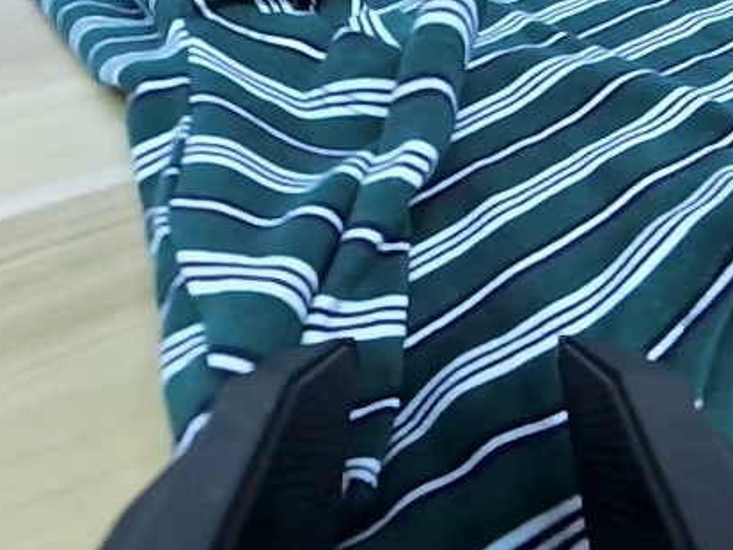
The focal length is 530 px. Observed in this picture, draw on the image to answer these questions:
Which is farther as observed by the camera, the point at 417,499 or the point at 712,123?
the point at 712,123

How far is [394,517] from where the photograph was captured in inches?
3.49

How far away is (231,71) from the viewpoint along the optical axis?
173 mm

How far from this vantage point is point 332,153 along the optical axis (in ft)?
0.478

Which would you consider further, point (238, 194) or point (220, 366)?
point (238, 194)

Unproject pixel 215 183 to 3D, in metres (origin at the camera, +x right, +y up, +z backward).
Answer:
(-0.038, 0.023, -0.143)

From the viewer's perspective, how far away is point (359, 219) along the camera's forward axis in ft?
0.402

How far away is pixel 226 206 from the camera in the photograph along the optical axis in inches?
5.45

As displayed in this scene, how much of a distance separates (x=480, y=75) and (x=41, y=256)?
0.132 metres

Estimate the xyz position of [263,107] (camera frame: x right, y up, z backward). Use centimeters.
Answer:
(-2.9, 4.7, -16.2)

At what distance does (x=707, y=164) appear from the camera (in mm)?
144

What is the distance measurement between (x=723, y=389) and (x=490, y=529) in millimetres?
56

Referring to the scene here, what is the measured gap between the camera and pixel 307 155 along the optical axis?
0.146 m

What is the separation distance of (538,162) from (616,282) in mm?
42

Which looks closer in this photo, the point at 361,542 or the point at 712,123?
the point at 361,542

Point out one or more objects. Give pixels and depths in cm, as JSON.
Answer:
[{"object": "striped hem", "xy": [419, 479], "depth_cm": 9.3}]

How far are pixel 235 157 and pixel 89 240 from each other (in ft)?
0.136

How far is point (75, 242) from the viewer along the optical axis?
0.141 metres
